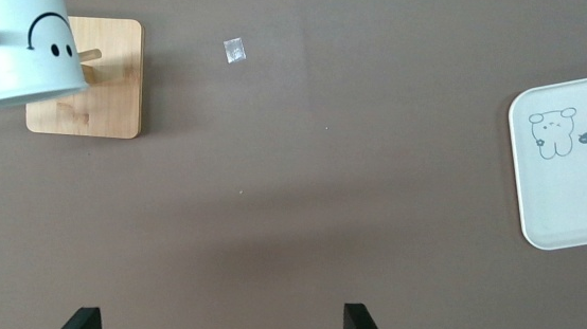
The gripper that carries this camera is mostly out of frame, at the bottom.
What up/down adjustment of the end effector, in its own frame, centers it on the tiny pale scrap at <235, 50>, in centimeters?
18 up
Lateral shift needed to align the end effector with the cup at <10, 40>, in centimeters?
16 left
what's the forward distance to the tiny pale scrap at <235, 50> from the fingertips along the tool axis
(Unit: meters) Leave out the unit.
0.40
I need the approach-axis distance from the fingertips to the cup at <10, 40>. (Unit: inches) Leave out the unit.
5
